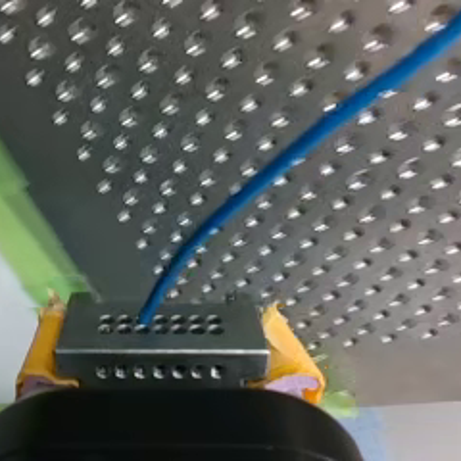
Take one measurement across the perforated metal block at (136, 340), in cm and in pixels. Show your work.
True span ~ 4.0 cm
Edge pixels: (58, 339), (268, 344)
Span in the image = sqrt((268 - 58)**2 + (344 - 339)**2) = 210 px
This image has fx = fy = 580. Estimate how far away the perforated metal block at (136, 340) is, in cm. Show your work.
Depth = focal length * true span / span in the image = 580 * 4.0 / 210 = 11.0 cm
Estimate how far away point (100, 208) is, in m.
0.288
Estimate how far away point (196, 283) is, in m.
0.313
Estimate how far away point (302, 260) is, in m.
0.288
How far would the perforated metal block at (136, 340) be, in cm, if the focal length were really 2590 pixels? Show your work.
Depth = focal length * true span / span in the image = 2590 * 4.0 / 210 = 49.3 cm
